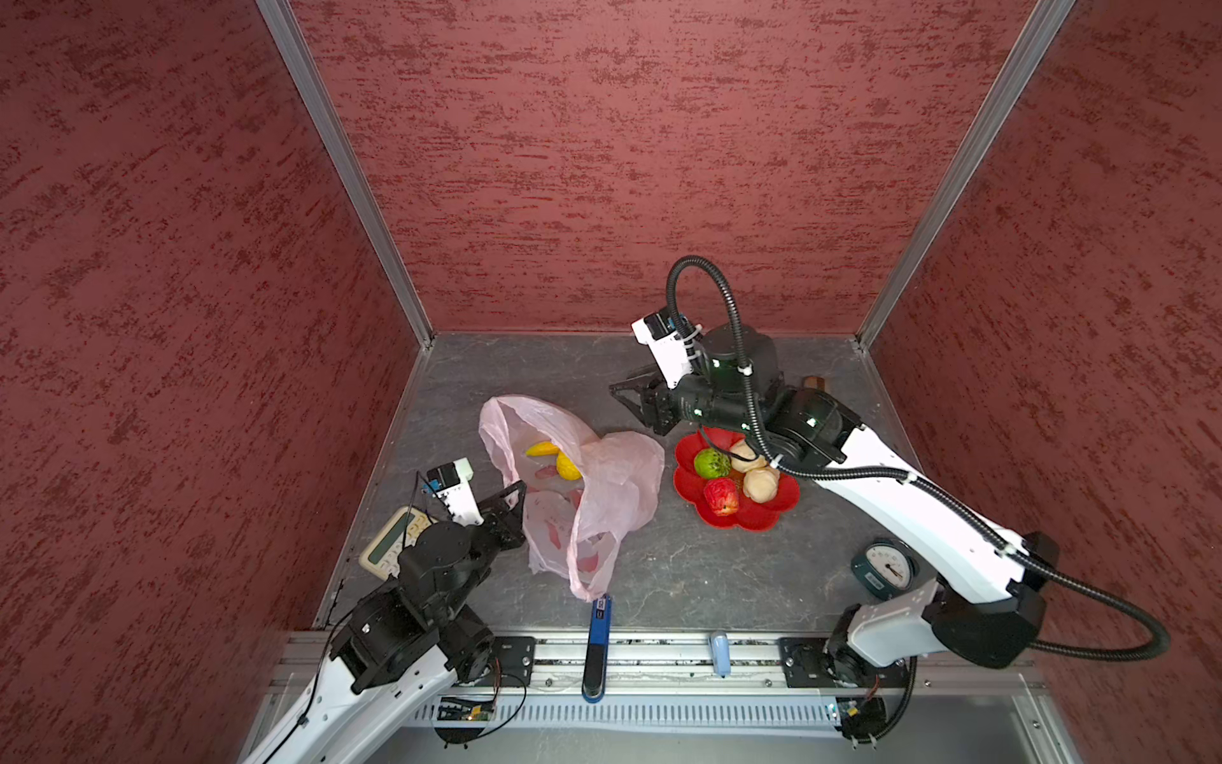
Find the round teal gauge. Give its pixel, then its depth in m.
(881, 573), 0.802 m
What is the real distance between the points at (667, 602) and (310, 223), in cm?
92.9
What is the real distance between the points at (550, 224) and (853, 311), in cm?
80.9
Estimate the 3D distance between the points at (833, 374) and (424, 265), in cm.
104.7
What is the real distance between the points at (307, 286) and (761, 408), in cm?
80.4
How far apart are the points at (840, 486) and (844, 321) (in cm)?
90.5
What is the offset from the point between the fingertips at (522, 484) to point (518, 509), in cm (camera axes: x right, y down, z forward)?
0.3, 2.9, -3.7
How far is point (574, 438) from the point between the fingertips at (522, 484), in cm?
11.0
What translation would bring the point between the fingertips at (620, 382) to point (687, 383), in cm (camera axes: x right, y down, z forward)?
8.2, 0.0, -8.7
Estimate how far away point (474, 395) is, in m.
1.111
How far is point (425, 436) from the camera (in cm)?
103.9
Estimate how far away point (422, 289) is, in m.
1.167
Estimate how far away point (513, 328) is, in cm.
126.2
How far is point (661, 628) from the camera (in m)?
0.796
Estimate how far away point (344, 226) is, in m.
0.928
